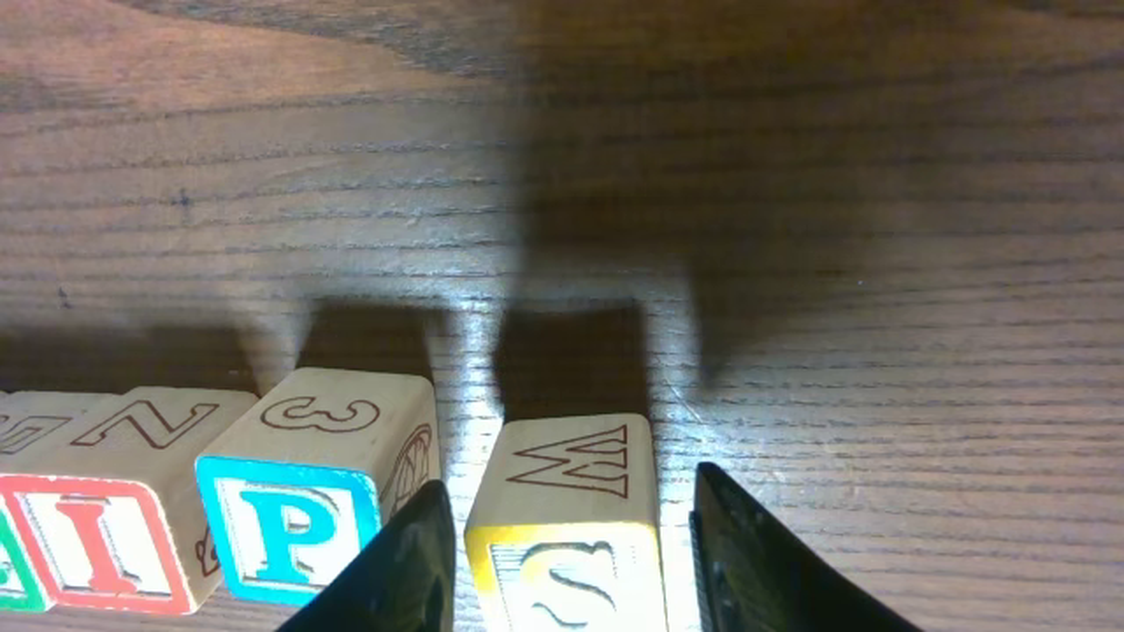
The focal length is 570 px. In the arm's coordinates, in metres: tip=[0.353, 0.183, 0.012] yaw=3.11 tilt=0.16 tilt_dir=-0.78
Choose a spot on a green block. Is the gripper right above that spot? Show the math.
Green block: pixel (28, 597)
Where the gripper would land: (555, 522)
Error right in the picture ≈ -0.096 m
Error up in the picture ≈ -0.021 m
Picture right, in the arm's axes = (cos(yaw), sin(yaw)) = (cos(3.11), sin(3.11)) = (-1.000, 0.032)
Picture up, in the arm's axes = (-sin(yaw), cos(yaw)) = (-0.032, -1.000)
Move = error right × picture right + error up × picture up = -0.096 × (-1.000, 0.032) + (-0.021) × (-0.032, -1.000) = (0.097, 0.018) m
Target = tip + move = (0.353, 0.183) + (0.097, 0.018) = (0.450, 0.201) m
Distance to move = √(0.097² + 0.018²) = 0.099 m
Lined up (within 0.02 m)? 0.099 ≥ 0.02, so no
